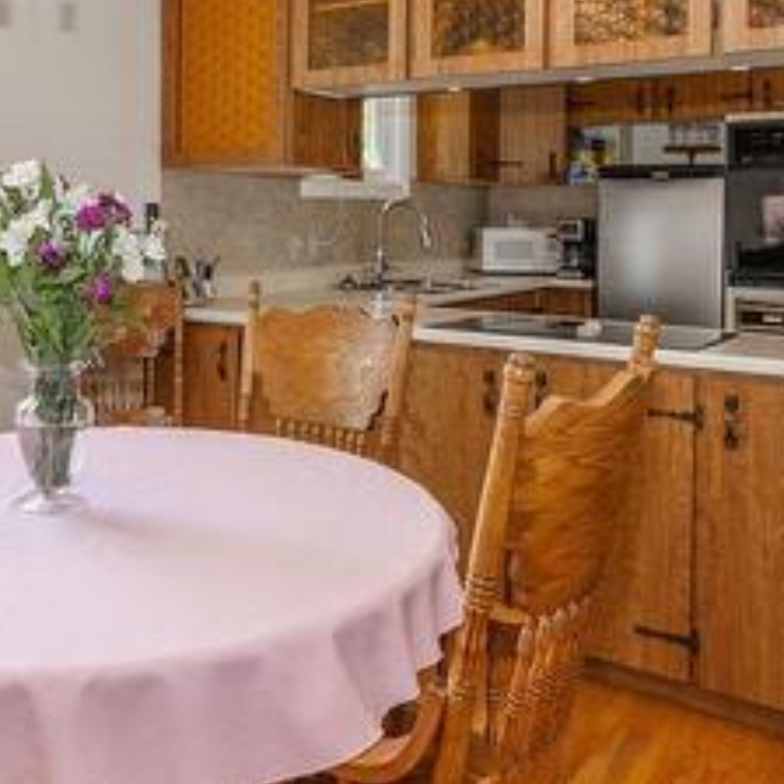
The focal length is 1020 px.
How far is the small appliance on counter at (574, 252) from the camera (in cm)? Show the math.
Edges: (577, 217), (579, 279)
Actual span ~ 31.1 cm
Apparent span = sqrt((579 - 577)**2 + (279 - 217)**2) = 62 px
Depth = focal length * actual span / apparent span = 1020 * 31.1 / 62 = 511.6 cm
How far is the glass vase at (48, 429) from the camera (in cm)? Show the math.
Edges: (52, 364), (52, 512)
Actual span ~ 23.9 cm
Apparent span = 512 - 364 = 148 px
Depth = focal length * actual span / apparent span = 1020 * 23.9 / 148 = 164.7 cm
